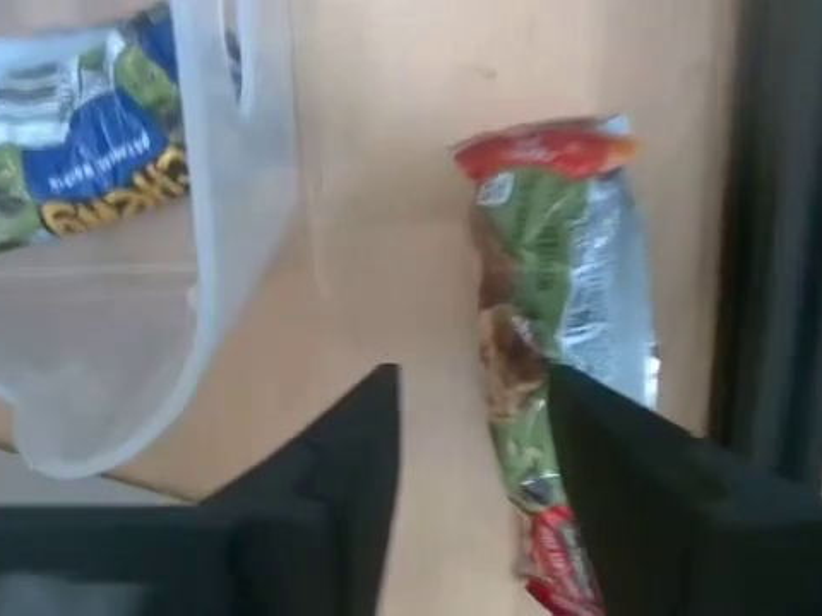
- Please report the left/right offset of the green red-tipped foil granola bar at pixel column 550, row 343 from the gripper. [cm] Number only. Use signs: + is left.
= -1.7
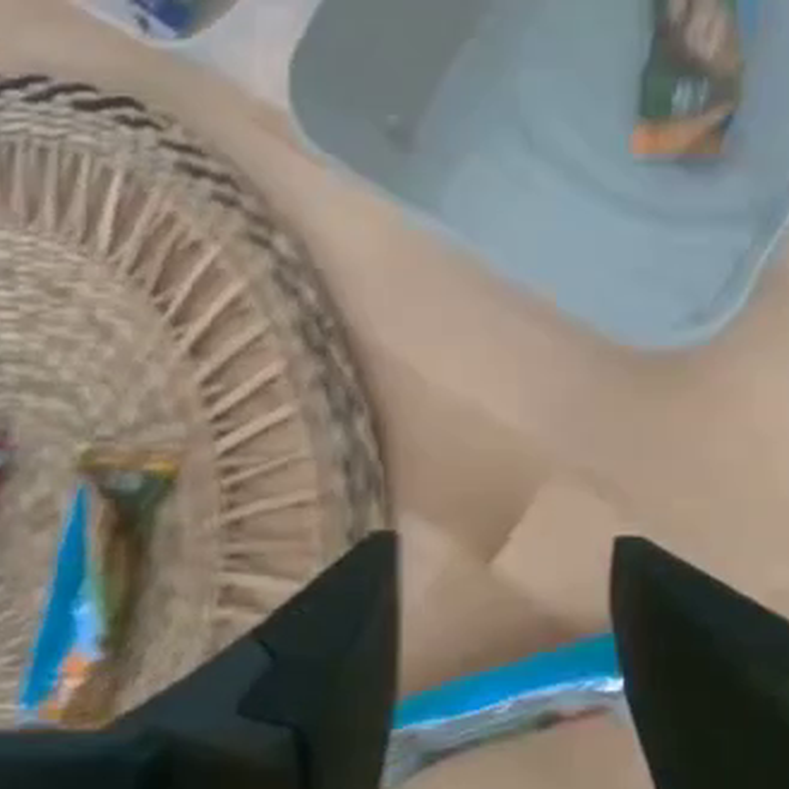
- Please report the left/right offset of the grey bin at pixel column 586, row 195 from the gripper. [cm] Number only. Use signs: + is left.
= -3.8
